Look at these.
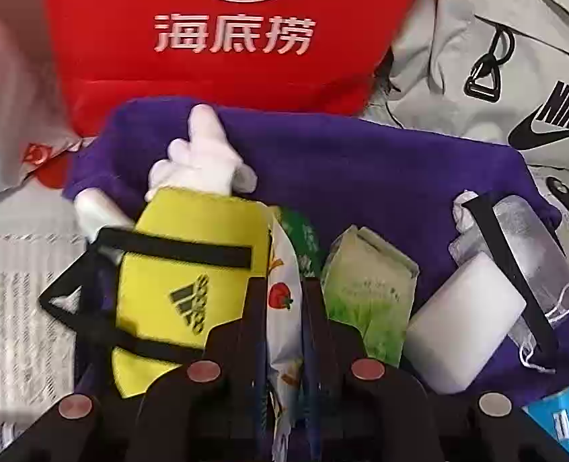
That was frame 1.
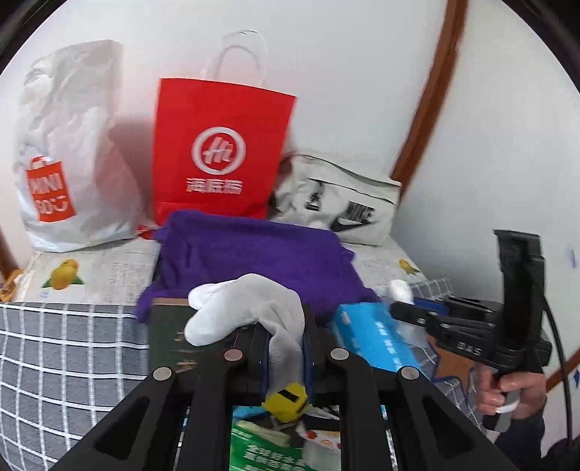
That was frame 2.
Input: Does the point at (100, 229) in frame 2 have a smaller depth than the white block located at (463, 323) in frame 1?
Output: no
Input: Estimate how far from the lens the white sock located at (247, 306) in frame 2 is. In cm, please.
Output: 9.8 centimeters
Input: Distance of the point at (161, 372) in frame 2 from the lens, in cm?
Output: 5.8 centimeters
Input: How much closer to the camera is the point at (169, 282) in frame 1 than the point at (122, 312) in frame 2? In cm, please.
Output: 3.9 centimeters
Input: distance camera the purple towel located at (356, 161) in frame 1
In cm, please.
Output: 30.1 centimeters
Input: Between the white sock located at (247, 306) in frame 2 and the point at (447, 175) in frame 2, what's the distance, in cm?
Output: 74.7 centimeters
